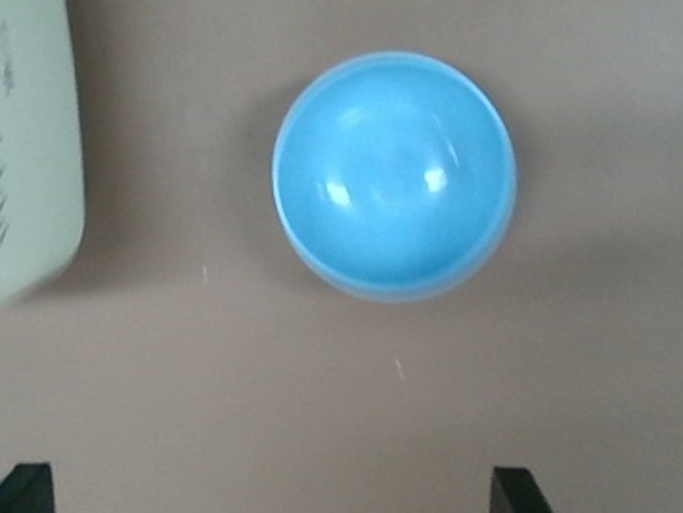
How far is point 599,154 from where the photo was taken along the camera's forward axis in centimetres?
47.1

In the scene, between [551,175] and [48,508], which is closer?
[48,508]

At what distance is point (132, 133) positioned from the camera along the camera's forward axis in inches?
17.98

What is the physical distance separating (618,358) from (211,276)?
271 mm

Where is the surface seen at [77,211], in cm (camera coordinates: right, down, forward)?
(-15.3, -2.6, 42.4)

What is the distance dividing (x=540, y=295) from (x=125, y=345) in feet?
0.889

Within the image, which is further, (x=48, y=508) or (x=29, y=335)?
(x=29, y=335)

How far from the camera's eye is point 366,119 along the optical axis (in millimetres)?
443

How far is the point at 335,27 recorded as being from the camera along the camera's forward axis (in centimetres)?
45.2

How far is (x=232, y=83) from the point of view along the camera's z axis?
0.455 m

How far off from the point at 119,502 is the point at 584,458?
312 mm

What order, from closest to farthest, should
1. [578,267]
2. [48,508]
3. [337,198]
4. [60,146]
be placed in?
[48,508] → [60,146] → [337,198] → [578,267]

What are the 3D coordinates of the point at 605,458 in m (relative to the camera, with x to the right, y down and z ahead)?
(0.176, 0.135, 0.504)

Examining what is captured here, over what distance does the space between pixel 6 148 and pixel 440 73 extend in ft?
0.776

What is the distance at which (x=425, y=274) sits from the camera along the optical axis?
1.477 ft

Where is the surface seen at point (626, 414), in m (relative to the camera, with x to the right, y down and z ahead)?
(0.189, 0.104, 0.500)

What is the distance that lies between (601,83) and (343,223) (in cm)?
18.4

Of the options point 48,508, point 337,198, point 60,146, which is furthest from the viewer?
point 337,198

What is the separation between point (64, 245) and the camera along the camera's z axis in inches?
16.20

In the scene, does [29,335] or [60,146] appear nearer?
[60,146]

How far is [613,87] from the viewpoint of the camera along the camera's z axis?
46.3 centimetres

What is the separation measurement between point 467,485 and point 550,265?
0.516 ft

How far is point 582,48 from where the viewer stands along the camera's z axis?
459 mm
